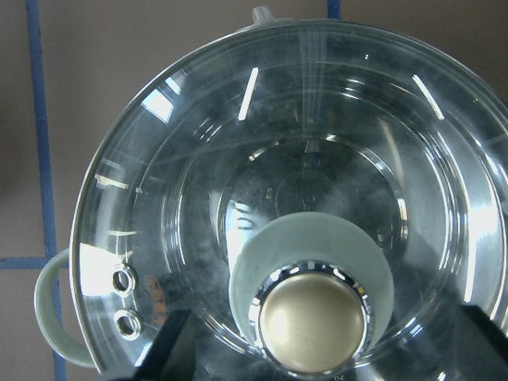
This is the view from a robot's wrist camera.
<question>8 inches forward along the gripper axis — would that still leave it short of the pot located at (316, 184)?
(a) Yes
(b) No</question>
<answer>(b) No</answer>
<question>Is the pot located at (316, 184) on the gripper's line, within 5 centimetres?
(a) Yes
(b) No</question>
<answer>(a) Yes</answer>
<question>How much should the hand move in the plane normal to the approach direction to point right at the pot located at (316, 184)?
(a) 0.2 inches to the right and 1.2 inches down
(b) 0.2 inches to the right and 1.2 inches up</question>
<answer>(b) 0.2 inches to the right and 1.2 inches up</answer>
